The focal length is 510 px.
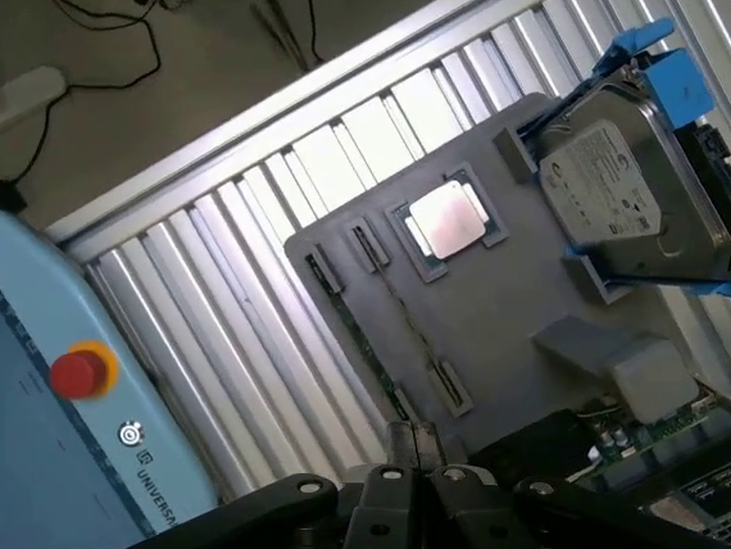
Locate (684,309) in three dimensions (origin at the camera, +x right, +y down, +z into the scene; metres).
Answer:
(0.225, 0.025, 0.349)

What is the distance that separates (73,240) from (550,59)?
364mm

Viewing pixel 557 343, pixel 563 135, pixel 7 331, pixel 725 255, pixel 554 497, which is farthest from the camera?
pixel 7 331

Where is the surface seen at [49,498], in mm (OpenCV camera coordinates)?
(-213, 151, 337)

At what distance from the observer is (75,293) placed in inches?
12.76

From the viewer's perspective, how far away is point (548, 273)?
344mm

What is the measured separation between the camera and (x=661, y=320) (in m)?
0.346

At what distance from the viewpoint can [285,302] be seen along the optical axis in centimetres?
36.2

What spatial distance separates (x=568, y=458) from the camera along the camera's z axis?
27.6cm

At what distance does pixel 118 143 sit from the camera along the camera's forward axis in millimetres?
1230

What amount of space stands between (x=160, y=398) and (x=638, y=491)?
342mm

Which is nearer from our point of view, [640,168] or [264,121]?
[640,168]

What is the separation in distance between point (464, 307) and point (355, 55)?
18.9 cm

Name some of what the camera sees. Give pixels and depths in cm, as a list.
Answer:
- red stop button [80, 372]: 30.6 cm
- silver processor [446, 221]: 33.2 cm
- grey holder tray [503, 318]: 34.6 cm
- ram [363, 345]: 34.6 cm

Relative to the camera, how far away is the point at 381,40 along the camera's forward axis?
0.349m

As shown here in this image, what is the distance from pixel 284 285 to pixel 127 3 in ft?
3.928

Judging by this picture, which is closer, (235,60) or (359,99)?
(359,99)

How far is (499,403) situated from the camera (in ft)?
1.139
